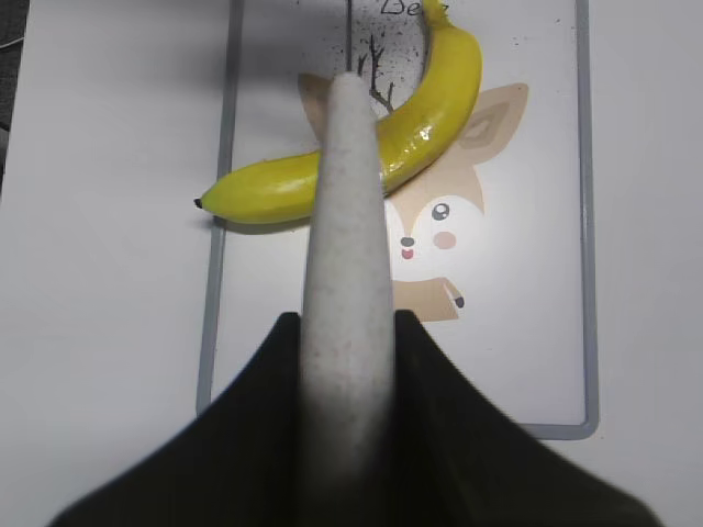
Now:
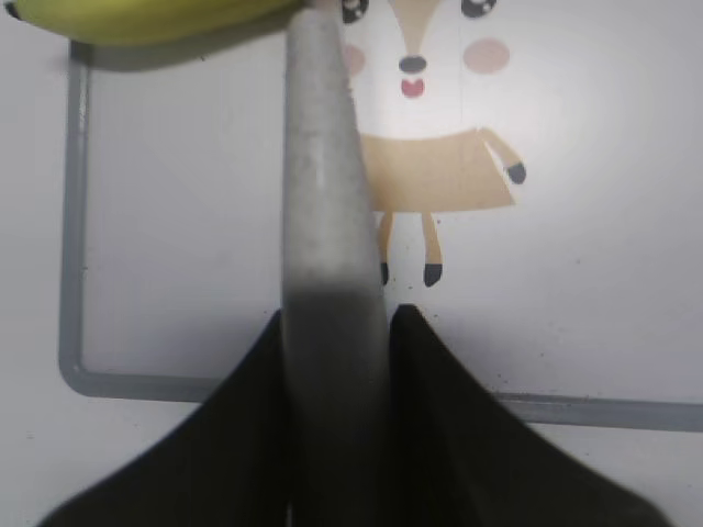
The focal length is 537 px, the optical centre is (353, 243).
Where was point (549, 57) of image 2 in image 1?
[475, 244]
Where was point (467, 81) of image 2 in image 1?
[435, 253]
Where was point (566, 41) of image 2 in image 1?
[482, 237]
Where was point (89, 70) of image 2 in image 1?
[225, 231]
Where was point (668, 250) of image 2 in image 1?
[533, 344]
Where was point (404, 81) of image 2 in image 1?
[403, 250]
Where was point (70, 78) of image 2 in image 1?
[213, 234]
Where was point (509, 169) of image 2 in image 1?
[455, 300]
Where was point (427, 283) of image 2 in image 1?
hidden
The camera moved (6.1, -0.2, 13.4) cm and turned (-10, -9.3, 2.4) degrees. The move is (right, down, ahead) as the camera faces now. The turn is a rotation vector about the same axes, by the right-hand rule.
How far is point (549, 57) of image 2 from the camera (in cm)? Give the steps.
In image 1: (475, 244)
Lens distortion: small
With the camera's turn undone = (475, 244) rotated by (10, 9.3, -2.4) degrees = (572, 139)
Disparity in y = 139 − 57 = 82 px
Pixels from centre = 139 − 243 = -104 px
Depth = (focal length × move down − pixels from centre × move ahead) / disparity = (537 × (-0.2) − (-104) × 13.4) / 82 = (-107.4 − (-1393.6)) / 82 = 1286.2 / 82 = 15.7 cm
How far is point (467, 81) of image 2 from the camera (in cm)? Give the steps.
In image 1: (435, 253)
Lens distortion: small
With the camera's turn undone = (435, 253) rotated by (10, 9.3, -2.4) degrees = (528, 151)
Disparity in y = 151 − 81 = 70 px
Pixels from centre = 151 − 243 = -92 px
Depth = (focal length × move down − pixels from centre × move ahead) / disparity = (537 × (-0.2) − (-92) × 13.4) / 70 = (-107.4 − (-1232.8)) / 70 = 1125.4 / 70 = 16.1 cm
